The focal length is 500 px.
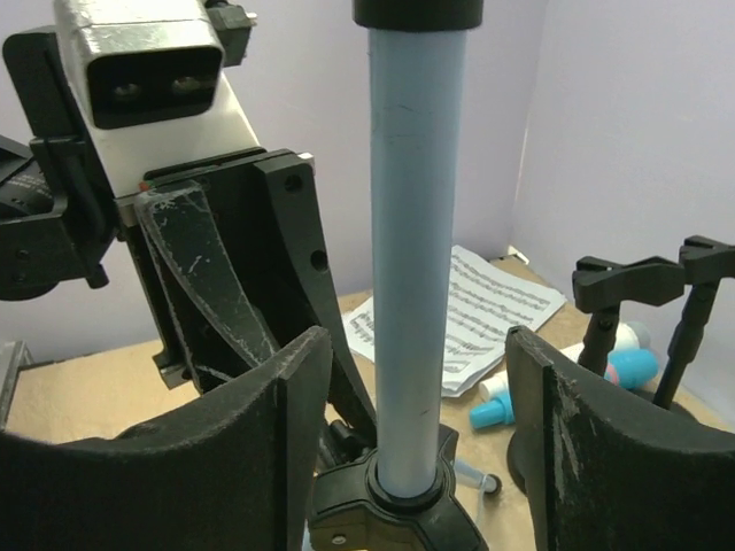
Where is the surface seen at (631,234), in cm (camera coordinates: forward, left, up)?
(61.9, -34.5, 5.4)

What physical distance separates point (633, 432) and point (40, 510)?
0.07 m

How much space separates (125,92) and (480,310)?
23.27 inches

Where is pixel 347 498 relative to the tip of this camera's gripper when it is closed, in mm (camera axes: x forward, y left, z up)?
(16, 22, -56)

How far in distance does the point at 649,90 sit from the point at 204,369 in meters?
0.59

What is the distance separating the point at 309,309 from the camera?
0.21 meters

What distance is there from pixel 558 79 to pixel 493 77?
94 millimetres

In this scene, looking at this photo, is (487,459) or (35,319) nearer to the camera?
(487,459)

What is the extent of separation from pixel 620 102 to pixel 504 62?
0.19 m

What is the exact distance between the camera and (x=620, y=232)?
0.63 metres

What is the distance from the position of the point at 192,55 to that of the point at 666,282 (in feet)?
1.11

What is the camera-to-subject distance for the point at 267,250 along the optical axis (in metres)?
0.21

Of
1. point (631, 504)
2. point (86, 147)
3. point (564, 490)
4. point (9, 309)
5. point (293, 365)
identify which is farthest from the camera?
point (9, 309)

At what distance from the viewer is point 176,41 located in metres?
0.16

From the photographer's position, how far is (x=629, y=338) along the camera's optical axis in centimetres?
57.1

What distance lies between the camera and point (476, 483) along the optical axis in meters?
0.46

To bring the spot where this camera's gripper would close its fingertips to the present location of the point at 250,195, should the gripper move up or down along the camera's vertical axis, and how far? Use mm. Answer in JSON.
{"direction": "up", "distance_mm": 49}

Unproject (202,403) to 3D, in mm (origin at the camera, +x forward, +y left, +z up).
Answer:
(93, 29, -23)

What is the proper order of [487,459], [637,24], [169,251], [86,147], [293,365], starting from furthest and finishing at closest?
1. [637,24]
2. [487,459]
3. [86,147]
4. [169,251]
5. [293,365]

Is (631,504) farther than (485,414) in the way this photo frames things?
No

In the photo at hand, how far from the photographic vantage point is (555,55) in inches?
27.24

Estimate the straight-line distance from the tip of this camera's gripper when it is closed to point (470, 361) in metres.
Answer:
0.46

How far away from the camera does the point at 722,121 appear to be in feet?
1.58

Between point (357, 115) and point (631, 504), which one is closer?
point (631, 504)

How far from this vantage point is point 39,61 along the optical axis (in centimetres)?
21.0

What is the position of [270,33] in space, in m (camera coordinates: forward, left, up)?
(0.585, 0.109, 0.275)

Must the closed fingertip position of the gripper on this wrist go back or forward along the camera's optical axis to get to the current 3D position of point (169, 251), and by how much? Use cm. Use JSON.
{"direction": "forward", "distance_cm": 3.1}
